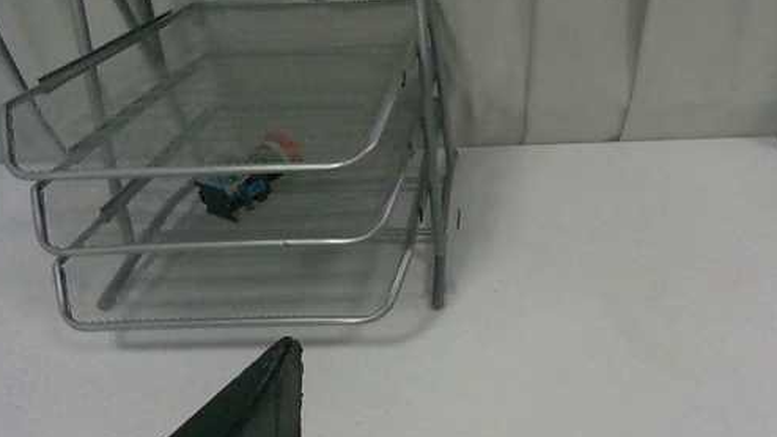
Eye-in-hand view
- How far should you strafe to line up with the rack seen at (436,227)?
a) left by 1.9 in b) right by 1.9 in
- a
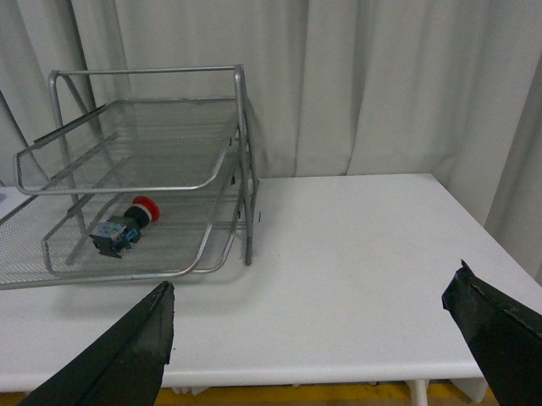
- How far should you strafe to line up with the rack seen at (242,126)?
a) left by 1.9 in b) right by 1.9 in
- a
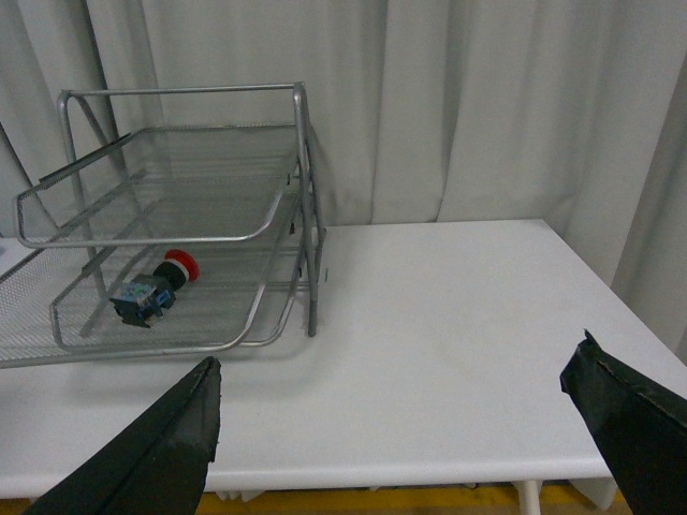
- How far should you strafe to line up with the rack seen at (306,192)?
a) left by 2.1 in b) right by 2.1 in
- a
